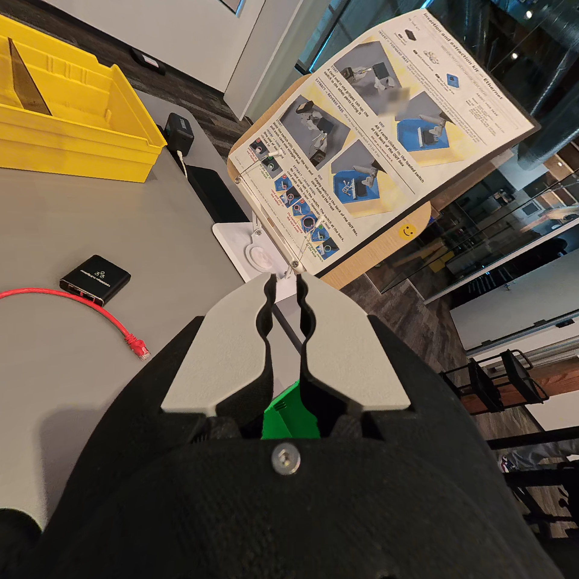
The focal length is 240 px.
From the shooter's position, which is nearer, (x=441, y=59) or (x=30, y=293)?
(x=30, y=293)

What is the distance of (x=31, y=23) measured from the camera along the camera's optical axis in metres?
1.649

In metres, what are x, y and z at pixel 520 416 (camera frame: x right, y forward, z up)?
(3.372, 3.543, -1.859)

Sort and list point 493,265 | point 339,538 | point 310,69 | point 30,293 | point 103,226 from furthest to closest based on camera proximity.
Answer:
point 310,69
point 493,265
point 103,226
point 30,293
point 339,538

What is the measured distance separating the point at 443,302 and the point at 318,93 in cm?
485.1

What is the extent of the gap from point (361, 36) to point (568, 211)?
3.990 metres

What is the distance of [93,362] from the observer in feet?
0.950

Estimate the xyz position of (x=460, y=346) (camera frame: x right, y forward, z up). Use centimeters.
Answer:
(255.9, 362.6, -85.7)

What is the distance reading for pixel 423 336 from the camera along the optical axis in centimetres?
293.6

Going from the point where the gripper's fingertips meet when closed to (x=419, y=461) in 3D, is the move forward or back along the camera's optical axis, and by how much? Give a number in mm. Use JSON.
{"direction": "back", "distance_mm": 95}

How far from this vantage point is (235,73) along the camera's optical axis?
9.680ft

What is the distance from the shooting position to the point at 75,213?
37.1 cm

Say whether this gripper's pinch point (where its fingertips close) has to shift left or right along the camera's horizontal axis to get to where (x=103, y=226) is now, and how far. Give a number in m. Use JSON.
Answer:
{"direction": "left", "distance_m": 0.296}

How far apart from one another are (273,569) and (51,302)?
1.269 feet

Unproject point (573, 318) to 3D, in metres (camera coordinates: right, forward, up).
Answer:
(3.354, 2.872, -0.341)

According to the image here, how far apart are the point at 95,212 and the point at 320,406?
1.587 ft

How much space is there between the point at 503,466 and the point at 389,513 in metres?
3.344

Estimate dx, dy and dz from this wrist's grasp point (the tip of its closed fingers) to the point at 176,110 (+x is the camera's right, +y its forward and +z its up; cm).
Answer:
(-33.3, 57.4, 52.4)

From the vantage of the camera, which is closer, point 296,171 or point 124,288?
point 124,288

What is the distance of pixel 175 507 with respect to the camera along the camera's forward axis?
0.044 meters

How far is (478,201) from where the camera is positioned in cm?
458.6

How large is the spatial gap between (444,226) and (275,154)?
4.587m

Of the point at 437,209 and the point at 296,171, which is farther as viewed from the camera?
the point at 437,209

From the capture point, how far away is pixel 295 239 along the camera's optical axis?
426 millimetres

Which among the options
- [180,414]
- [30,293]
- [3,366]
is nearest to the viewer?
[180,414]

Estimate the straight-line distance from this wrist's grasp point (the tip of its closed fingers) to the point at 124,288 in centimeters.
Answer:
32.1

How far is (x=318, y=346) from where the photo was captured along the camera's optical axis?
0.270ft
